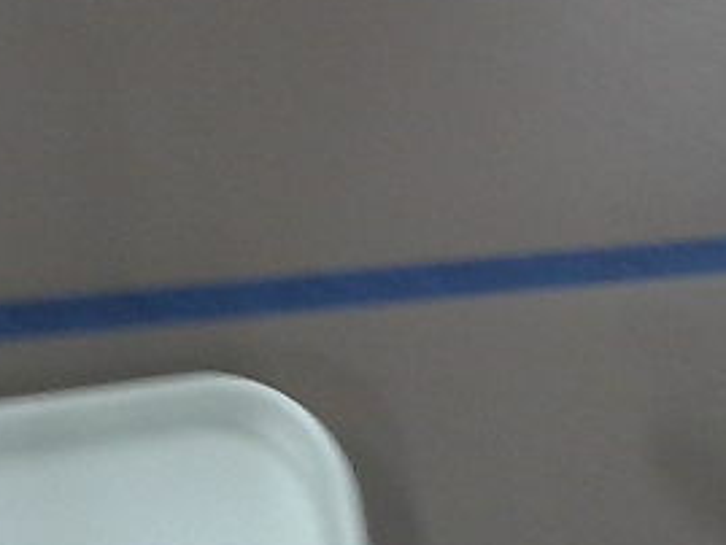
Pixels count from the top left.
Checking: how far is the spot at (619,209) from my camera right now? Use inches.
13 inches or so.
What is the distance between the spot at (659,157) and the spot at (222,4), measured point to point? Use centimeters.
Approximately 13 centimeters.
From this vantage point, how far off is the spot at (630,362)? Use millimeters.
Maybe 324 millimeters.
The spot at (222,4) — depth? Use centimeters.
It's about 35 centimeters away.
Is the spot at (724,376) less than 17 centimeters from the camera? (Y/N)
N
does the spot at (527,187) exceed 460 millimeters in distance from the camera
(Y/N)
N
